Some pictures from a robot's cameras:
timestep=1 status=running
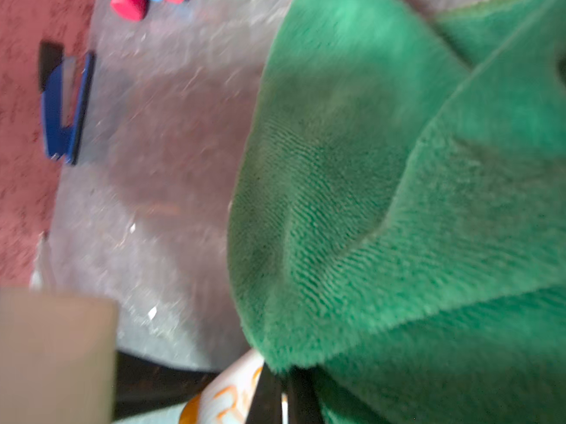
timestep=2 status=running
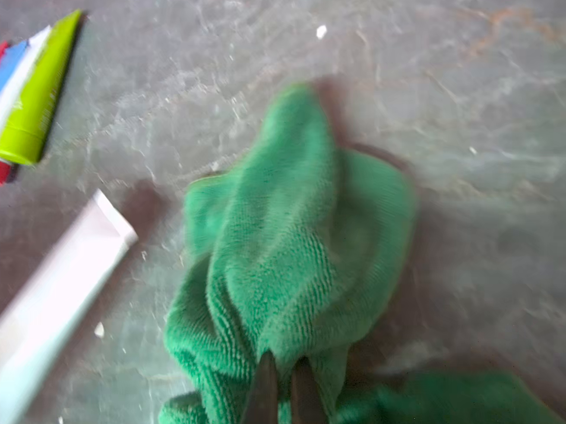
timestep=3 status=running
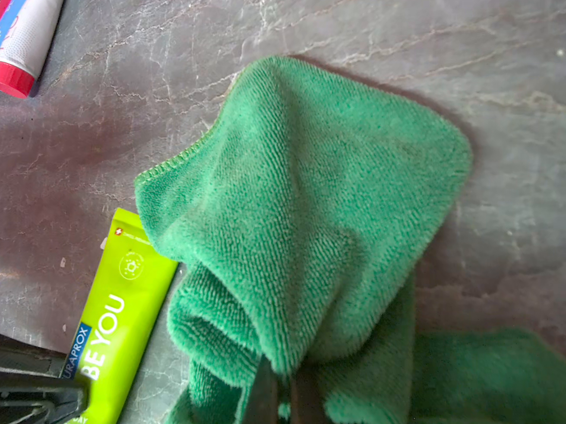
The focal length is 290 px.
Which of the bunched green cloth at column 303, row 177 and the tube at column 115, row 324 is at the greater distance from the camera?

The tube lies farther out.

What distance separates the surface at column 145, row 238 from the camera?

That's 162 mm.

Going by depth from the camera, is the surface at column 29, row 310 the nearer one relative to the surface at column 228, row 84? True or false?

false

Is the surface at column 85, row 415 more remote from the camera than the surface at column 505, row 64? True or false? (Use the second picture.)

true

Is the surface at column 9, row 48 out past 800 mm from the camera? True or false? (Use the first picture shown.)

false

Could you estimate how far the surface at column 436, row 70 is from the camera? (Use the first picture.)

91 mm or so.

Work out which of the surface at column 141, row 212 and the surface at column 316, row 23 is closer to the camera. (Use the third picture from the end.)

I'd say the surface at column 316, row 23.

